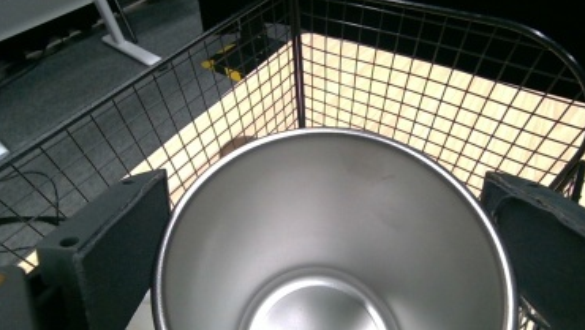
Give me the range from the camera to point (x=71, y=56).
1.86 meters

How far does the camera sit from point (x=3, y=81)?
1.72 meters

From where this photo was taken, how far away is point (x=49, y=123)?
1.46 meters

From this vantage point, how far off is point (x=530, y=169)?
0.32 meters

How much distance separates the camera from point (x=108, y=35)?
1.94 meters

